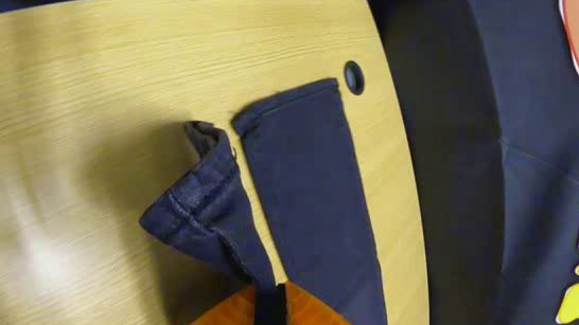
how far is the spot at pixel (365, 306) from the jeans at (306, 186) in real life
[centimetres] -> ~24cm
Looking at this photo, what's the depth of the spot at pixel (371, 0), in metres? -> ~0.52m
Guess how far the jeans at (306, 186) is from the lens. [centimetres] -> ~35cm
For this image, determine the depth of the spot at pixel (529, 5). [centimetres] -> ~35cm
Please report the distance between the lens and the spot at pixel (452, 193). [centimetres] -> ~58cm
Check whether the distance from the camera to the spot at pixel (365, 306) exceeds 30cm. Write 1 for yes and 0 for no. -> 1
